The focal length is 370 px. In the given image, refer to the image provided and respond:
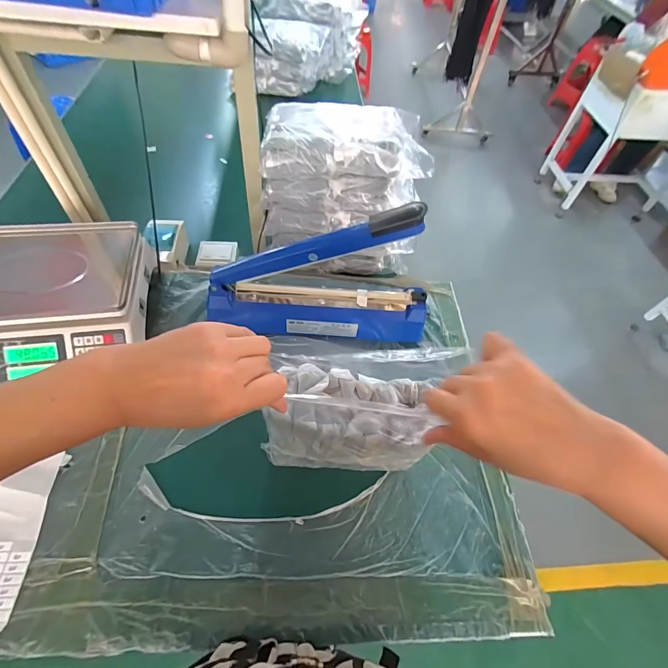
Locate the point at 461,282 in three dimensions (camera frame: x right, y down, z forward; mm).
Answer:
(848, -345, 2435)

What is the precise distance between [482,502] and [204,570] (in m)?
0.401

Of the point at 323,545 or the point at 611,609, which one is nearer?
the point at 323,545

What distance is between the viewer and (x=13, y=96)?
54.6 centimetres

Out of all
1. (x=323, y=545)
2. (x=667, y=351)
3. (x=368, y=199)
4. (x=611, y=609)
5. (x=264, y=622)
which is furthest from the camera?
(x=667, y=351)

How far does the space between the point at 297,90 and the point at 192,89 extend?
38.3 cm

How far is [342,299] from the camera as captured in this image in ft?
2.145

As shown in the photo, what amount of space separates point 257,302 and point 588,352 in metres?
1.943

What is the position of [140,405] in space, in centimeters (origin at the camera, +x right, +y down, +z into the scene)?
(-12.9, 4.8, 24.4)

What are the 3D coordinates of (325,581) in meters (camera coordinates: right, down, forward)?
(-0.011, 0.322, 0.477)

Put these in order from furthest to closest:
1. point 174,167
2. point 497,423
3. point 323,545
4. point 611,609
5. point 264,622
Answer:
point 174,167 > point 611,609 > point 323,545 > point 264,622 > point 497,423

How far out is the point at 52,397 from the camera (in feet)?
0.739

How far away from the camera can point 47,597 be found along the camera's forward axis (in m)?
0.444

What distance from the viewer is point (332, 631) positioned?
44.5 cm

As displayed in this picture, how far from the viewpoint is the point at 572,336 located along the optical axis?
1.993 metres

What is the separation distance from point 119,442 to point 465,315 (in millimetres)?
2245

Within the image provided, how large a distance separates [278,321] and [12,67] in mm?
532

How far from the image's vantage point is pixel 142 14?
0.422 metres

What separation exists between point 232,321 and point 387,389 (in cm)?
38.4

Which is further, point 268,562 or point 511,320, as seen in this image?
point 511,320

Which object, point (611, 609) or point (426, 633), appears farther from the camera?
point (611, 609)

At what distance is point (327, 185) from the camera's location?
697 millimetres

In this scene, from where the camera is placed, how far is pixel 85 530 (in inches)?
19.05
